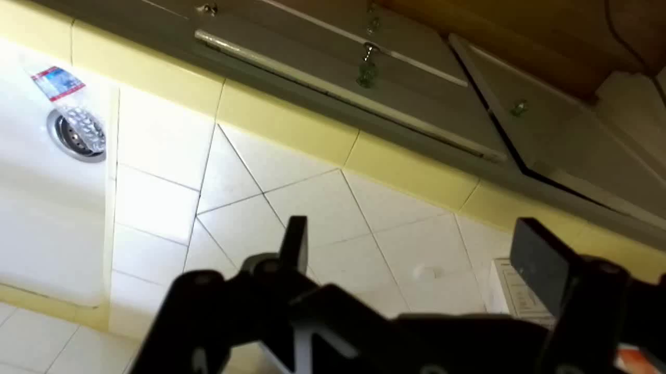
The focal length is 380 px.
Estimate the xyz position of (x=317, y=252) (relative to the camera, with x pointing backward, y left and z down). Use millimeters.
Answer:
(-544, 26, 91)

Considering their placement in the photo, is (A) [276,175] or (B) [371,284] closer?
(A) [276,175]

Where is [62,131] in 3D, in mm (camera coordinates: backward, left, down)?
(-674, 483, -102)

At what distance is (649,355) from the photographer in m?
0.11

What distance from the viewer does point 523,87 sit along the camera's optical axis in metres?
1.01

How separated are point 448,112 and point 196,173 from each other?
0.38 m

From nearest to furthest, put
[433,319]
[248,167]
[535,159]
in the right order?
[433,319], [248,167], [535,159]

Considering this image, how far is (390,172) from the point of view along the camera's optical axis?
0.45 metres

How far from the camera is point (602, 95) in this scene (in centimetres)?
122.9

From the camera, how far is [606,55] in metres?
1.20

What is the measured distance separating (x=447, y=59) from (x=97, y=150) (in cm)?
77.2

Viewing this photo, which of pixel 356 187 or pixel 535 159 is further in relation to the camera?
pixel 535 159

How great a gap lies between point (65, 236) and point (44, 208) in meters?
0.07

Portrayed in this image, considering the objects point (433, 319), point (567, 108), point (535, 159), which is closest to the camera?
point (433, 319)

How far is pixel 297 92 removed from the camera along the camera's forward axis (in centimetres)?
45.1

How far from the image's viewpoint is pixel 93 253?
75.7 centimetres

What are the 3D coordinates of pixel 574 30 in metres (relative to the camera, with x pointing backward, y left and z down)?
(-1.171, -0.730, -0.487)

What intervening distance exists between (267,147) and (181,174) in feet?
0.41

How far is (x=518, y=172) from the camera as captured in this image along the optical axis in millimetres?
518

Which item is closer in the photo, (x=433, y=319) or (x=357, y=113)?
(x=433, y=319)

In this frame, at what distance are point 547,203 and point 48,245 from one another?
872 millimetres

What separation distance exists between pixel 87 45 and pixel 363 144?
12.13 inches

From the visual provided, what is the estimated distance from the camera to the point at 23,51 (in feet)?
1.42
